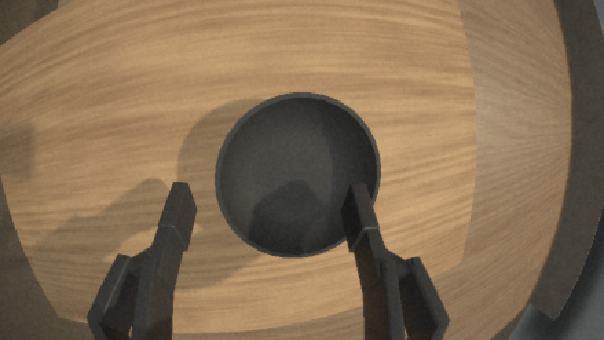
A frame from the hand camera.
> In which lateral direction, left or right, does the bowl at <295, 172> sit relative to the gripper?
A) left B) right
B
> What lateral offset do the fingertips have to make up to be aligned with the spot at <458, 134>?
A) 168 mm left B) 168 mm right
B
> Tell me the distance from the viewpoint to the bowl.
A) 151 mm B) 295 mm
A
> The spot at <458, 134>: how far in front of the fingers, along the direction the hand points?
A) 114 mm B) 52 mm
B
